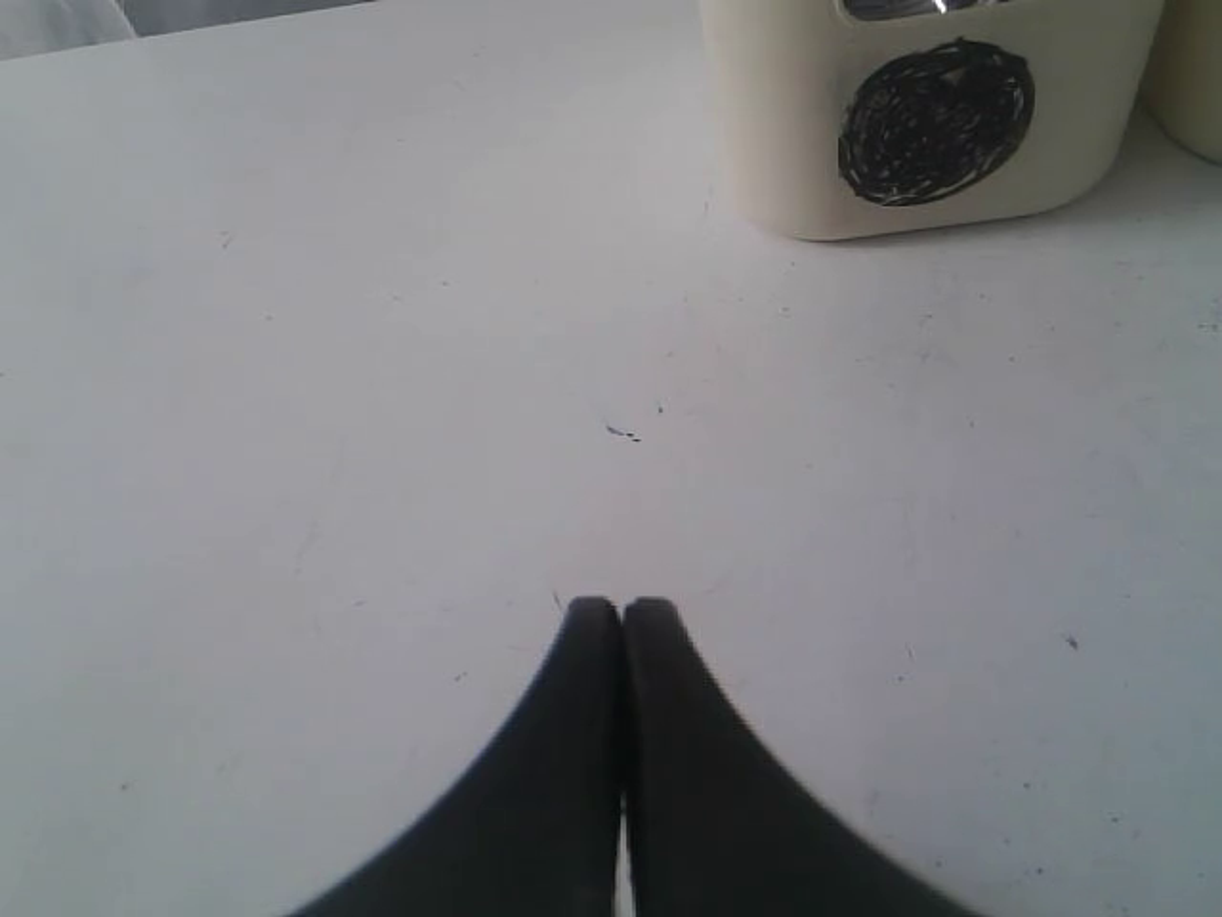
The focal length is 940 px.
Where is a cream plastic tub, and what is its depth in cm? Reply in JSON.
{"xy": [982, 113], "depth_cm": 32.7}
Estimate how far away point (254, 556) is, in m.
0.305
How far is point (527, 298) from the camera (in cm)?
38.4
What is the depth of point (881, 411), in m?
0.310
